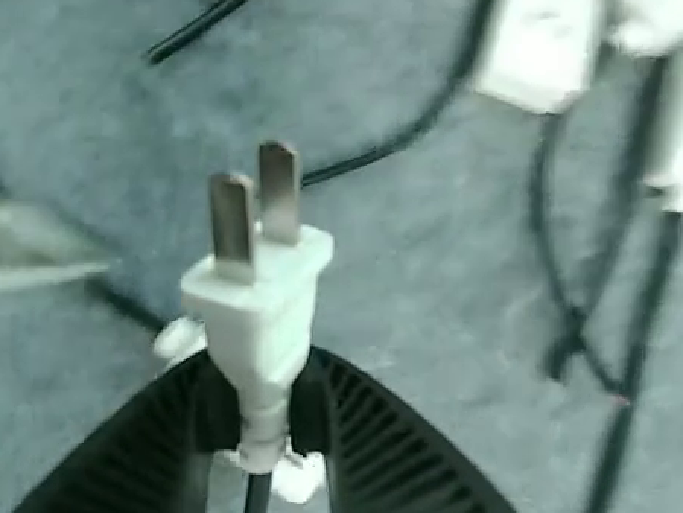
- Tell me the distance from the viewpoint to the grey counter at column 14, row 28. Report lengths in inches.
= 7.9
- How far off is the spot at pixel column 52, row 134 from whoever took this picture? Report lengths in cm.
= 19.8
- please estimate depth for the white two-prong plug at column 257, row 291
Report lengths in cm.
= 10.1
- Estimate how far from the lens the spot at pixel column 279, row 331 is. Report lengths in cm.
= 10.7
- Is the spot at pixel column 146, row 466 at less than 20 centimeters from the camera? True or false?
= True.
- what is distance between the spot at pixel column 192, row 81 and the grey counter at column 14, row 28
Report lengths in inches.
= 2.2
